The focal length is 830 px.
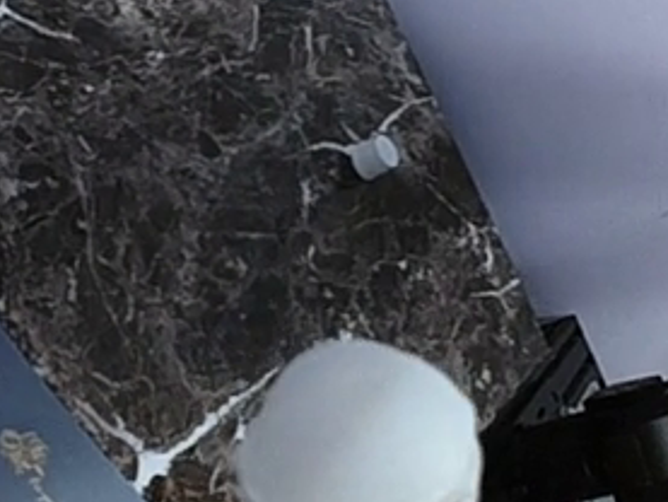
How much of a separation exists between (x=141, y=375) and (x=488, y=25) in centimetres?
49.5

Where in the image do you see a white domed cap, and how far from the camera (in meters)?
(358,479), 0.064 meters

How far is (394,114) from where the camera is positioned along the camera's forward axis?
0.616m

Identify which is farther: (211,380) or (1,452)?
(211,380)

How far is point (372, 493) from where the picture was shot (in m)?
0.063

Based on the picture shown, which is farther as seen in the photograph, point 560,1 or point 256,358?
point 560,1

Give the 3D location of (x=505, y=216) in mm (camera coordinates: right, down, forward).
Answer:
(159, -31, 758)

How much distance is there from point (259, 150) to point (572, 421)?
272 millimetres

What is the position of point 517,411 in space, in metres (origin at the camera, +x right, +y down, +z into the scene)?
(0.135, 0.121, 0.601)

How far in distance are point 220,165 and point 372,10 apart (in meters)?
0.269

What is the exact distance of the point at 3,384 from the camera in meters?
0.300

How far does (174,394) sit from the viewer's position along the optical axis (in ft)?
1.209

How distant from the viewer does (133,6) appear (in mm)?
429

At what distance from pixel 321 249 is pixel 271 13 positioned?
0.543 feet

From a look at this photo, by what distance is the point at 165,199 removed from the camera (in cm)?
40.4

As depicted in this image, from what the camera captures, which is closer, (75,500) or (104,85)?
(75,500)

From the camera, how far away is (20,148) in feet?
1.127

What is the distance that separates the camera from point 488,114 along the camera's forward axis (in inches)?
29.13
